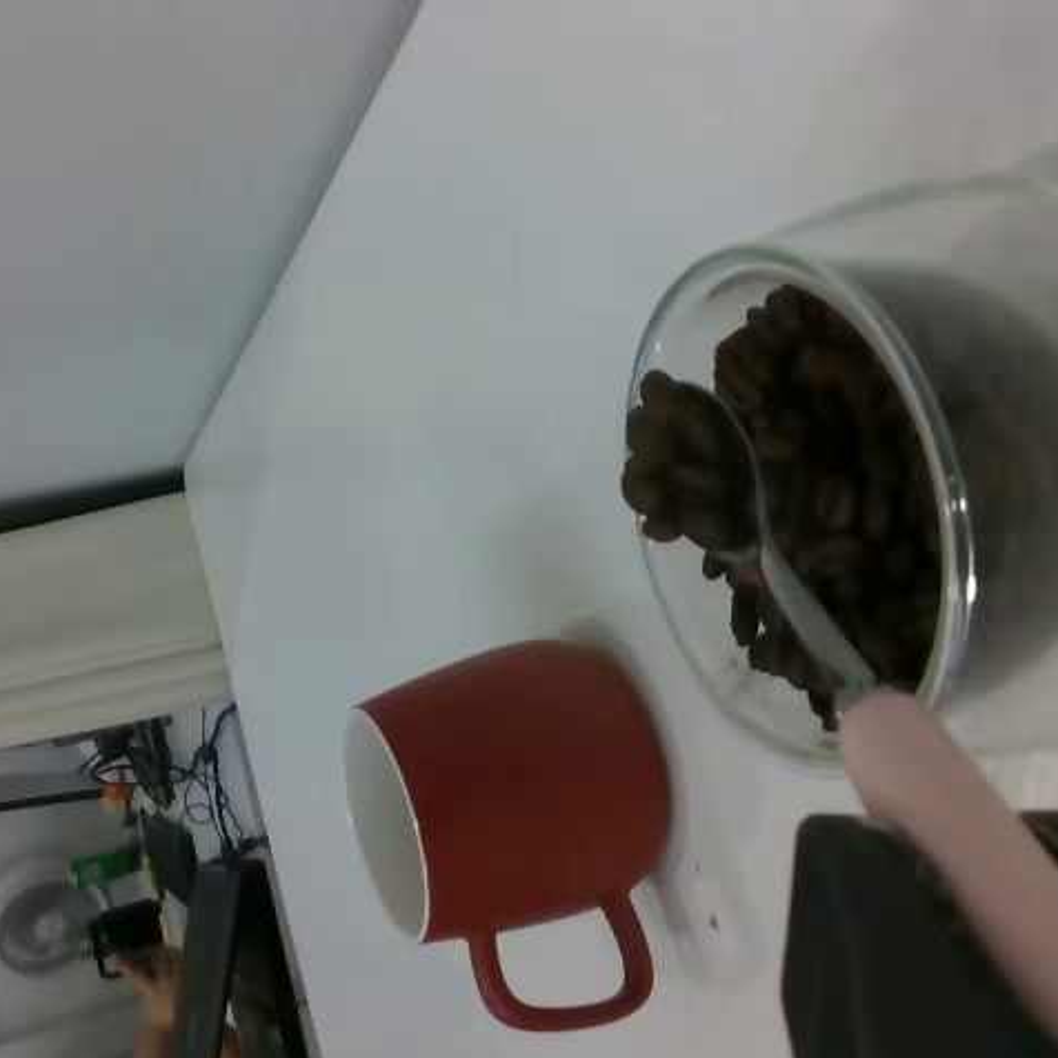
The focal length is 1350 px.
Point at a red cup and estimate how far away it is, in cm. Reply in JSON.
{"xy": [510, 783], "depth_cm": 40.8}
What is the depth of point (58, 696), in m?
1.026
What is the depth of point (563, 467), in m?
0.454
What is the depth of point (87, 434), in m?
0.945
